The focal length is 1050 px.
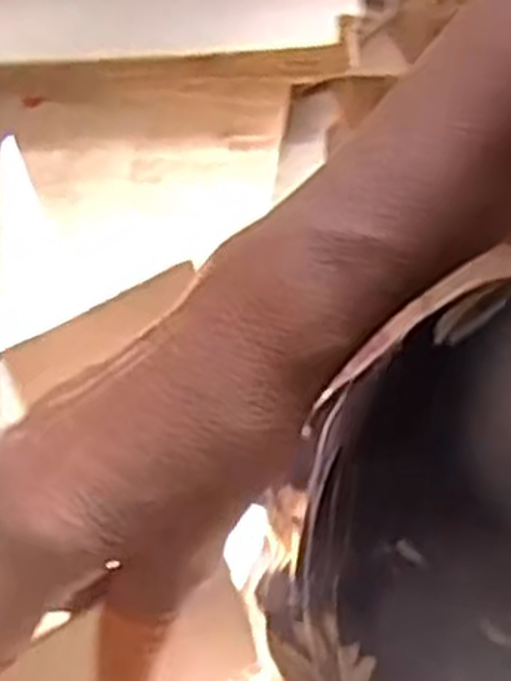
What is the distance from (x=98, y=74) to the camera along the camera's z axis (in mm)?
613

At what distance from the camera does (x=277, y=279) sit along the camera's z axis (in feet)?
0.915

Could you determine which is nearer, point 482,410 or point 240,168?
point 482,410

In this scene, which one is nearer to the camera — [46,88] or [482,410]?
[482,410]

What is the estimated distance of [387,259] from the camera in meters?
0.278

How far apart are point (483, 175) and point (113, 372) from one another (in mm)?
113

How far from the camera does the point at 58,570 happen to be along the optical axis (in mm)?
270

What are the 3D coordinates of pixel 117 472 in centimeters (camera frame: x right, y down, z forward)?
(-3.5, 3.4, 26.9)

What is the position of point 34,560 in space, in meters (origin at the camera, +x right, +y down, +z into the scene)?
(-0.057, 0.057, 0.268)

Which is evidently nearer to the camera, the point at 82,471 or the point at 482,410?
the point at 82,471

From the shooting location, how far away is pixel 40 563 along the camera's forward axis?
268mm

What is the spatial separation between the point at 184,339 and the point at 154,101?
37.2 centimetres

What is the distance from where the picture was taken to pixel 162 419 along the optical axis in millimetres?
273

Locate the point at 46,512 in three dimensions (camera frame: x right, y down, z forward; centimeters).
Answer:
(-5.3, 4.4, 26.6)

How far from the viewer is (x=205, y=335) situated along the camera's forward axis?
0.919 feet

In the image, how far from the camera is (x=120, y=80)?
24.22 inches

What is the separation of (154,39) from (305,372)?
0.373 meters

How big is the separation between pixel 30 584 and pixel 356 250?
12.1cm

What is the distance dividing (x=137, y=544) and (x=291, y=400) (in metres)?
0.055

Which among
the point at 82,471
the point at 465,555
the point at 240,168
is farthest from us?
the point at 240,168

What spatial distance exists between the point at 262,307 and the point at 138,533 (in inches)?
2.64

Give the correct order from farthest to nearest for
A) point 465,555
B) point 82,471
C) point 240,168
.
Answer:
1. point 240,168
2. point 465,555
3. point 82,471

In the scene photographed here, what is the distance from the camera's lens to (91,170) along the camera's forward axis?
1.972 ft
